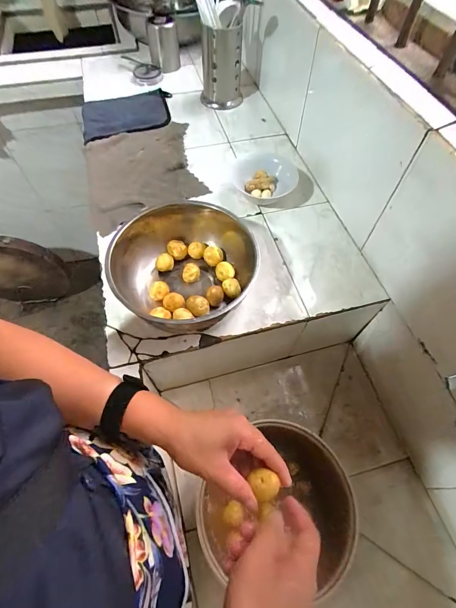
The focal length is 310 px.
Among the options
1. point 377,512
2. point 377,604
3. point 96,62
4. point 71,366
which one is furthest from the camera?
point 96,62

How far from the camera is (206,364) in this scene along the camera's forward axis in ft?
1.890

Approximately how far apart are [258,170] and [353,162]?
23.6cm

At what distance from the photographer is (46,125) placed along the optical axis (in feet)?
3.250

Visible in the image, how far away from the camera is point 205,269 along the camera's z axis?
0.564 m

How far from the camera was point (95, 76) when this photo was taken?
878mm

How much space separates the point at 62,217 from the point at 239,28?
2.892 ft

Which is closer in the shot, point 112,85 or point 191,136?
point 191,136

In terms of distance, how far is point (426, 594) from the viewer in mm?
482

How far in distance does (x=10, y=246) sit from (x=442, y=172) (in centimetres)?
119.7

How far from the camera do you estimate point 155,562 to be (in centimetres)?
26.0

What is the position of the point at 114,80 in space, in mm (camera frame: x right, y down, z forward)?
(-323, -632, 880)

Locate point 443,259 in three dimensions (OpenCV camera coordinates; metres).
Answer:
(0.323, -0.066, 0.466)

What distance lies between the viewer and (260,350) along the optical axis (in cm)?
60.0

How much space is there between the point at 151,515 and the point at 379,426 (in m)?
0.490

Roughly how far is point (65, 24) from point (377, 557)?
1642 millimetres

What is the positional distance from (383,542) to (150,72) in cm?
117.7

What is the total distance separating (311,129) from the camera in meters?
0.792

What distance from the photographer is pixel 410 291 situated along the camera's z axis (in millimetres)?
516

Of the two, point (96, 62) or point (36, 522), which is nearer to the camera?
point (36, 522)

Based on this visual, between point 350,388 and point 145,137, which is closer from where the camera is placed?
point 350,388

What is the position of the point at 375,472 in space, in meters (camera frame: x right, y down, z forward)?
(0.274, 0.313, 0.576)

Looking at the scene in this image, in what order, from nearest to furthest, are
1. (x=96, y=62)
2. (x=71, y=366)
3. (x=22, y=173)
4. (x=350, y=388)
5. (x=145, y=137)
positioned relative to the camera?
(x=71, y=366) < (x=350, y=388) < (x=145, y=137) < (x=96, y=62) < (x=22, y=173)
